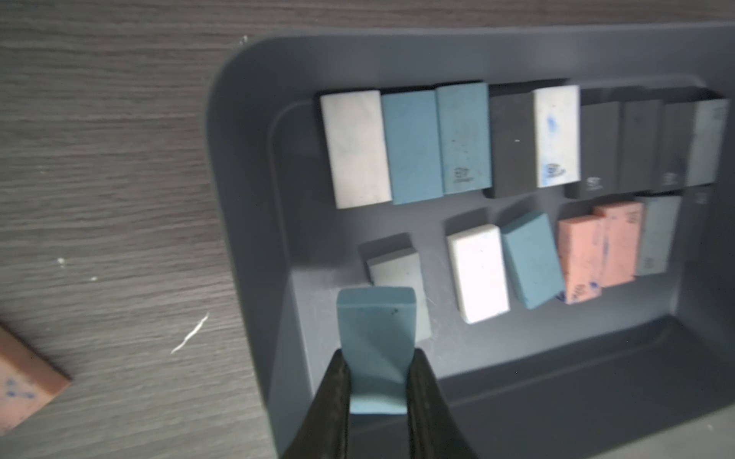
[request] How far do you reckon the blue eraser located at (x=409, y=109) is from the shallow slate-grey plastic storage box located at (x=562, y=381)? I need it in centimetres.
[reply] 18.6 centimetres
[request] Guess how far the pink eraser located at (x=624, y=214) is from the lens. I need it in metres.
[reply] 0.141 metres
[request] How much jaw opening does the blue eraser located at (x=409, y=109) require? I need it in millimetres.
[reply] 23 millimetres
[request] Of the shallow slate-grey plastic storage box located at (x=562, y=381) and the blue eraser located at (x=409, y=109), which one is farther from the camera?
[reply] the shallow slate-grey plastic storage box
